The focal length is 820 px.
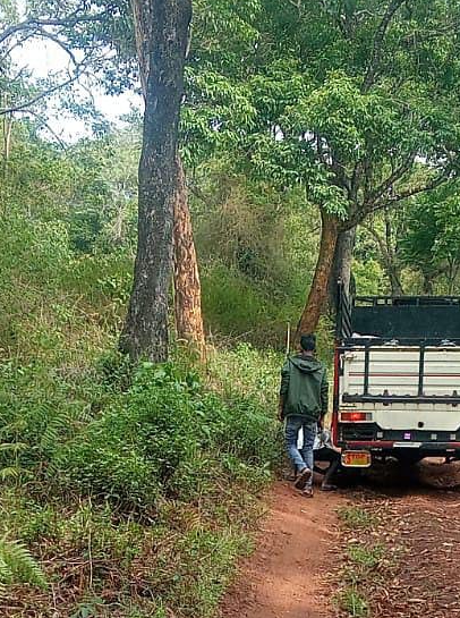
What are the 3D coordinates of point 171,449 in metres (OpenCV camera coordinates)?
(-0.49, 1.18, 6.92)

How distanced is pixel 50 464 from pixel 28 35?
12.3 m

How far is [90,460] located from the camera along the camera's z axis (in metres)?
6.38

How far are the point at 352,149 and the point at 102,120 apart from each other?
21.6ft

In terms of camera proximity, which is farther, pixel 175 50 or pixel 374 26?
pixel 374 26

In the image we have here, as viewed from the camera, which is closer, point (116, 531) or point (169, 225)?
point (116, 531)

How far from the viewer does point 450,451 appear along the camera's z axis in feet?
30.3

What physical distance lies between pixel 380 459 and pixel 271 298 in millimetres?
10100

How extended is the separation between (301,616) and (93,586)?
1.44m

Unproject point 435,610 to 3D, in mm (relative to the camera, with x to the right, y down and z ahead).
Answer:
(1374, 2012, 5471)

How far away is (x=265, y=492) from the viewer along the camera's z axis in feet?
27.6

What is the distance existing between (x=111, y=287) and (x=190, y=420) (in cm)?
593

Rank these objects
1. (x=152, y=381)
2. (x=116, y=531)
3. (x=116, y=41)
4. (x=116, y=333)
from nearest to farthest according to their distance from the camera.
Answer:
(x=116, y=531) → (x=152, y=381) → (x=116, y=333) → (x=116, y=41)

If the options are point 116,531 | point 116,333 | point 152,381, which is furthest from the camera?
point 116,333

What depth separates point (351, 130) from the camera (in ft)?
46.8

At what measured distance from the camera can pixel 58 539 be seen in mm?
5422

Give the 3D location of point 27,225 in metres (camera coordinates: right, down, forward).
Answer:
(-2.94, -1.22, 11.99)

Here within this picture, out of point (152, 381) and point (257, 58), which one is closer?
point (152, 381)

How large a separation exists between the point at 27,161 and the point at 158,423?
10.6 m

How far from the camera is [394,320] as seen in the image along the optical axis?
1186cm

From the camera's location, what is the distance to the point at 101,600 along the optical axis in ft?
15.7

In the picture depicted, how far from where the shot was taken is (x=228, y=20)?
14.9 meters

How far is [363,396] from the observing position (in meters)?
9.26
